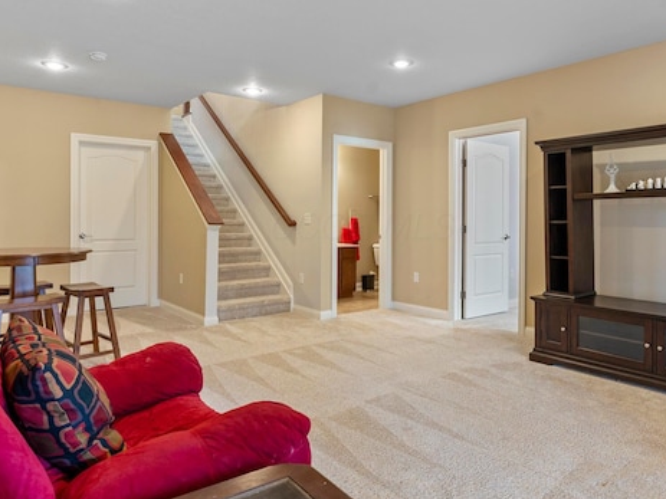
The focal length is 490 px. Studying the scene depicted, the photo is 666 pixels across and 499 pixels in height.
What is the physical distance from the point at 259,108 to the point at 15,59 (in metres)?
2.71

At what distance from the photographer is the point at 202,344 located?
442 centimetres

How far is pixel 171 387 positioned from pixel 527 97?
402 cm

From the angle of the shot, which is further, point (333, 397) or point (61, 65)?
point (61, 65)

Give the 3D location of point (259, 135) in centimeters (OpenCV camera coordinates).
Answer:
(-95, -150, 644)

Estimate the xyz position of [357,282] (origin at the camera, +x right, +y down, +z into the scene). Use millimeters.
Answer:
(399, 512, 7744)

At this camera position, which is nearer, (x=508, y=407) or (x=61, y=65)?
(x=508, y=407)

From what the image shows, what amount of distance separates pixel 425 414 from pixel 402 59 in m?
2.87

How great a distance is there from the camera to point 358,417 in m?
2.85

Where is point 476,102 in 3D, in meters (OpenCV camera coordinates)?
(1.50, -1.53, 4.94)

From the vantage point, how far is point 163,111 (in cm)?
624

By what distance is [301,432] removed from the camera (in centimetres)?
136

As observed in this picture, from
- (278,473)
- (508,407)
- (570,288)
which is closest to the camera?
(278,473)

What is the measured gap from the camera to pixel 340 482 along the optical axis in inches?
85.7

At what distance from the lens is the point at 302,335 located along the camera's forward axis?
471 centimetres

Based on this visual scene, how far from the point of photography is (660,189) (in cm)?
328

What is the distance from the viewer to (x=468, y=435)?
2.61 meters

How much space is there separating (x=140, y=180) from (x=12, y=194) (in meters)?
1.31

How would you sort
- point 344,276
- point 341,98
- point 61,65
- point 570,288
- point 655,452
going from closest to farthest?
point 655,452 → point 570,288 → point 61,65 → point 341,98 → point 344,276

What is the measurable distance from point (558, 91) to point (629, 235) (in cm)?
142

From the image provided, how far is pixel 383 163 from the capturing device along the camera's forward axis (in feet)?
19.4

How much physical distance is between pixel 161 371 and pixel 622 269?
354 cm

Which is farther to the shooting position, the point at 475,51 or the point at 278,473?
the point at 475,51
